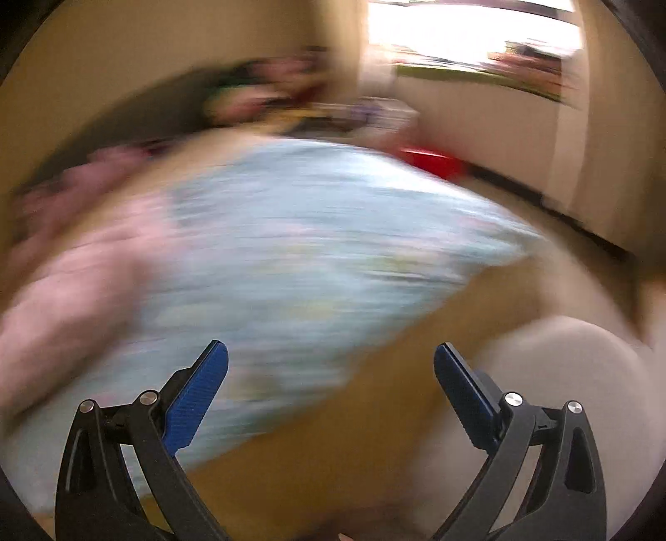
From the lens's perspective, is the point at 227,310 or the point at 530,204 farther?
the point at 530,204

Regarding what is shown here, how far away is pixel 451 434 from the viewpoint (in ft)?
0.487

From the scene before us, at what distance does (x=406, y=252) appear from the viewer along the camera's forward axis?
265 mm

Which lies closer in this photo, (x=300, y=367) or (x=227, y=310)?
(x=300, y=367)

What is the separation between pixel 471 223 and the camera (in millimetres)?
290

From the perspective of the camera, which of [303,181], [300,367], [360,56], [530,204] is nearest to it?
[300,367]

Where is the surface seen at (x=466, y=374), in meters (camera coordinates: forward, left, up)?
(0.080, -0.051, -0.038)

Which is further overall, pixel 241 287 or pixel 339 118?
pixel 339 118

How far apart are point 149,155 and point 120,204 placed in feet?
2.249

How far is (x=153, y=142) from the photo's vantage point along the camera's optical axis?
116.3 cm

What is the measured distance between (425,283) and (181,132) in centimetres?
212.7

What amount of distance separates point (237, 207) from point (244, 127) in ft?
4.393

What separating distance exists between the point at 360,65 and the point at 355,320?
1991 millimetres

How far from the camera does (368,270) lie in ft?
0.837

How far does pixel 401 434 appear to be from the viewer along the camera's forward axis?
158 millimetres

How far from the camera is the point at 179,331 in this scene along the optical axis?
0.233m

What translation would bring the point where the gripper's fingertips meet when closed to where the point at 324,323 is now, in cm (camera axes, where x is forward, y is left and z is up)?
(9.2, 0.7, -0.7)

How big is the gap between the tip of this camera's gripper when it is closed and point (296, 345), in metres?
0.089

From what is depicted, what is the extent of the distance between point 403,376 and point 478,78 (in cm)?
173.4

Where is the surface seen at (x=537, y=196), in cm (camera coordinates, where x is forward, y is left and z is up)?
(113.2, -126.4, 47.1)

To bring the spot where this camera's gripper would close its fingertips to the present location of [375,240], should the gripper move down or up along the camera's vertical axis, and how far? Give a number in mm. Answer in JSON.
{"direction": "up", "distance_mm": 74}

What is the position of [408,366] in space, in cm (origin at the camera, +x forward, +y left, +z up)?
(19.8, -6.5, -7.7)

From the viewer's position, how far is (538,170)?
1043mm

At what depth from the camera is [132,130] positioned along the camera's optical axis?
4.196 ft

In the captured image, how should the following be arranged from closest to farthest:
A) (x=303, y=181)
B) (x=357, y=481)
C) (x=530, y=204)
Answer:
(x=357, y=481) < (x=303, y=181) < (x=530, y=204)

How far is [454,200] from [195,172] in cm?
74.9

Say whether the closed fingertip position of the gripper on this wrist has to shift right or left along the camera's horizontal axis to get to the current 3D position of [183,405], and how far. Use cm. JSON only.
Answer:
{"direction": "left", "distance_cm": 5.1}
